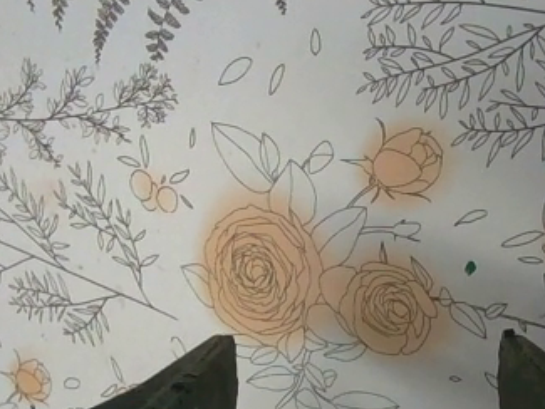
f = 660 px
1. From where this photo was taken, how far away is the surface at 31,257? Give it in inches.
9.7 inches
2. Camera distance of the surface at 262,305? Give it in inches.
7.7 inches
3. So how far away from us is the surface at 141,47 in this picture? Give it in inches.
8.1 inches
